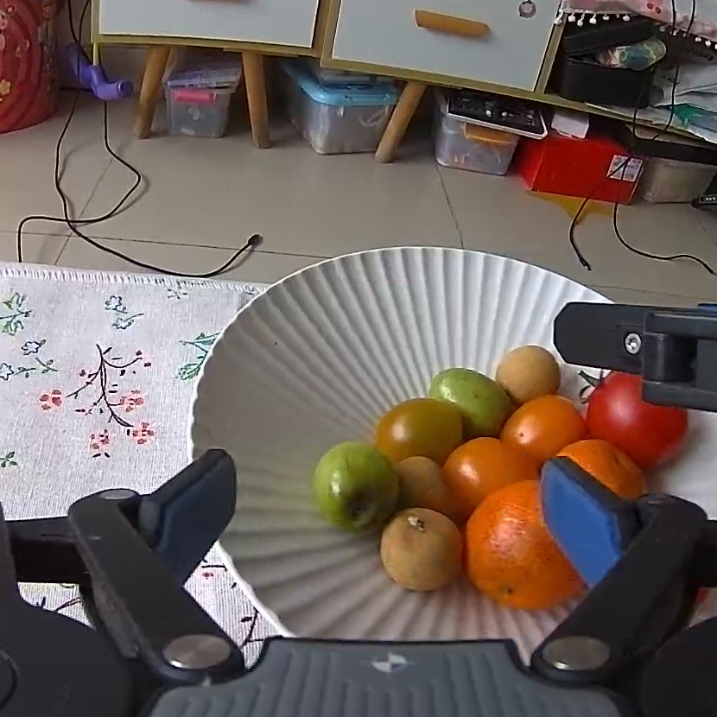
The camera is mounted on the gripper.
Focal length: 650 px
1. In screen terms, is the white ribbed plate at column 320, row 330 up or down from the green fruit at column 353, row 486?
up
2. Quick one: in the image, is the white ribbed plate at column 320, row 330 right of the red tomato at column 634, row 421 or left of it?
left
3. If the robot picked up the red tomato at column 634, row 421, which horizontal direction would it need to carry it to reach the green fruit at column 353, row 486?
left
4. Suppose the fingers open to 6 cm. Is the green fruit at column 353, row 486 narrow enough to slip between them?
yes
